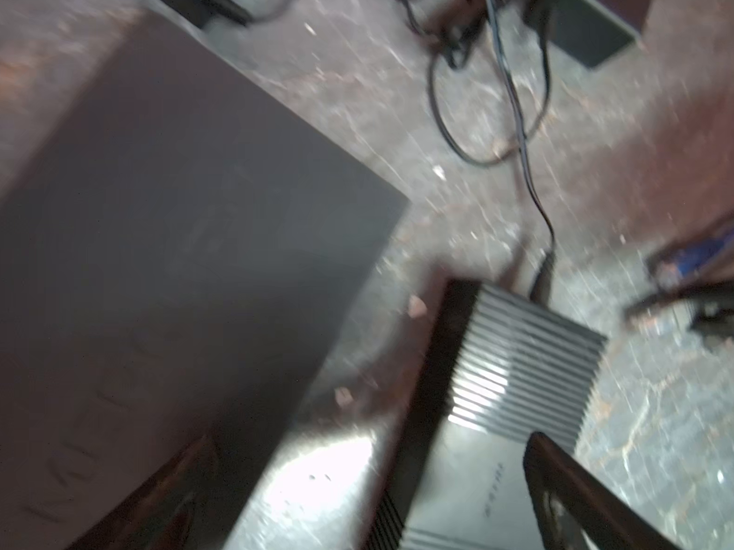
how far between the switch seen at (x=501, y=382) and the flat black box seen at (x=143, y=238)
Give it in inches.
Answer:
5.3
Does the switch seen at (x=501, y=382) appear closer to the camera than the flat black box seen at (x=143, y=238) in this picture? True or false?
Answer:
false
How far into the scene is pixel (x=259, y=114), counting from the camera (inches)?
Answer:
4.1
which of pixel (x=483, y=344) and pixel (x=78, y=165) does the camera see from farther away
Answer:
pixel (x=483, y=344)
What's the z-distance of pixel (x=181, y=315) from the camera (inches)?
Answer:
3.9
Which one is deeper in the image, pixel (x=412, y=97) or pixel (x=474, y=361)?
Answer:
pixel (x=412, y=97)
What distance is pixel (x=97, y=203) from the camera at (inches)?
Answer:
3.7
